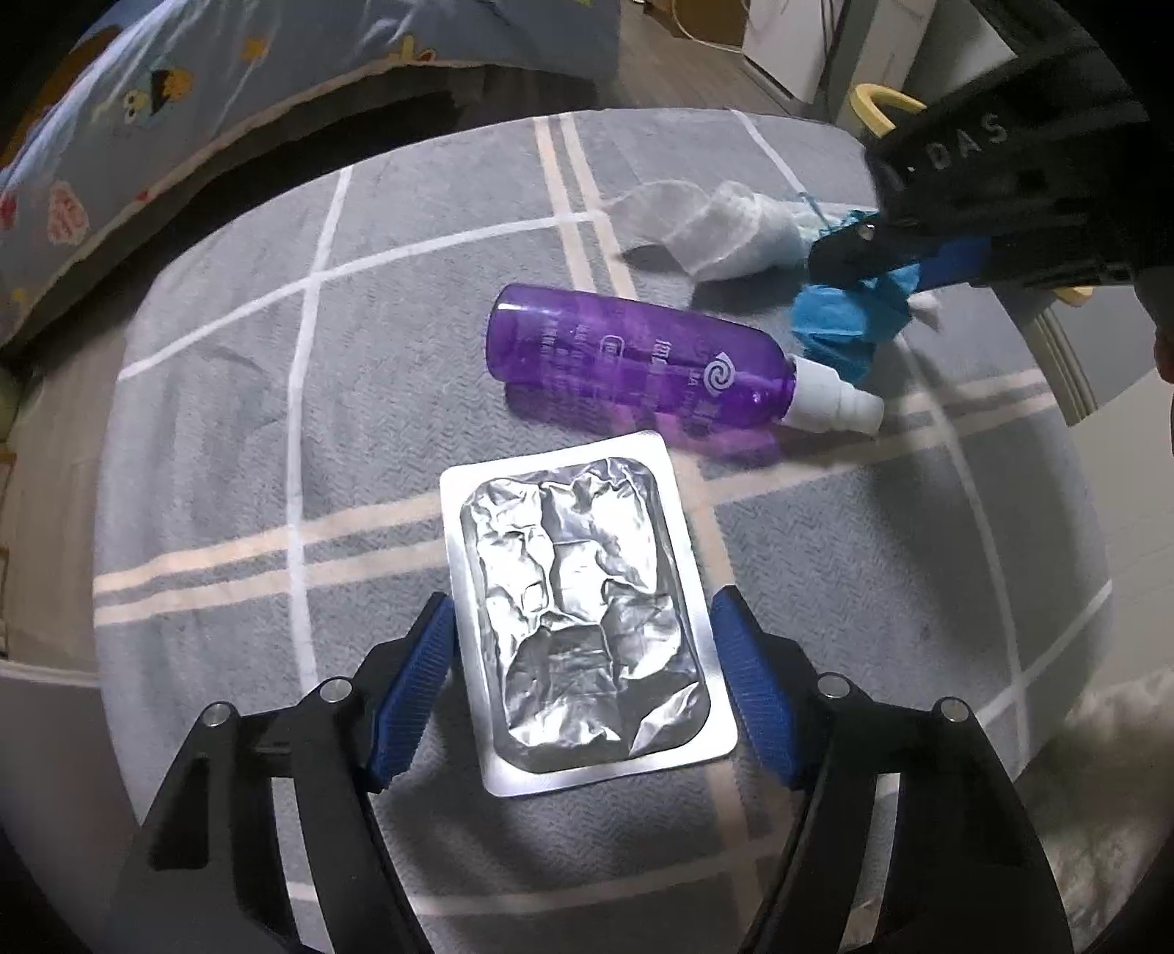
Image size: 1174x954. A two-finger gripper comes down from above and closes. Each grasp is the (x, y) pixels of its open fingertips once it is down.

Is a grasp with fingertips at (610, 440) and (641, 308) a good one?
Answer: Yes

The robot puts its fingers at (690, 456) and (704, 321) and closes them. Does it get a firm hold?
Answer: Yes

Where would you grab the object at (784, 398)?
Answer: [[655, 463], [679, 307]]

